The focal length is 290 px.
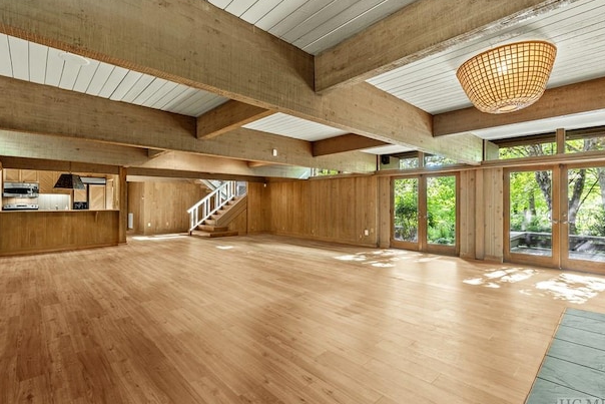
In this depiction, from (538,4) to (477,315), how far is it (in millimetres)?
2890

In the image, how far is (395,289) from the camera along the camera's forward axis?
13.4 ft

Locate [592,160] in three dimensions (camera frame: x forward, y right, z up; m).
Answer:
(5.00, 5.01, 0.71)

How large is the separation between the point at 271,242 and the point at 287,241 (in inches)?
22.3

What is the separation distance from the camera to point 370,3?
181cm

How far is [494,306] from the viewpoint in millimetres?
3403

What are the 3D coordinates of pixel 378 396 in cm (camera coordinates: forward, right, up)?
(181, 47, -121)

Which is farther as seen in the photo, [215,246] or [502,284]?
[215,246]

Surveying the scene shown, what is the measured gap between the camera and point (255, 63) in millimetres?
2065

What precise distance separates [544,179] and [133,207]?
42.4 feet

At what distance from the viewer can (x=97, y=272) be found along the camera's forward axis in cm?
504

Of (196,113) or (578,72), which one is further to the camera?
(196,113)

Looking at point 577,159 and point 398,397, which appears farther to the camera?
point 577,159

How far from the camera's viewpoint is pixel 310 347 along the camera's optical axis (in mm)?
2424

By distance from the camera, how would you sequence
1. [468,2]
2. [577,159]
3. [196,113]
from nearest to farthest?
[468,2]
[196,113]
[577,159]

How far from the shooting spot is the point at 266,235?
1129 cm

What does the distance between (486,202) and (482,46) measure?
4929 millimetres

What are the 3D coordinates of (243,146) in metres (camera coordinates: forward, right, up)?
(5.07, -1.03, 0.97)

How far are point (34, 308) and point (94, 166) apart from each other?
224 inches

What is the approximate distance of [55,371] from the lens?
81.4 inches

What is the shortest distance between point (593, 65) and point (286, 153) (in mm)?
4388

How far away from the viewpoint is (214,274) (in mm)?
4950

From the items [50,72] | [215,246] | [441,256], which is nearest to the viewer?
[50,72]
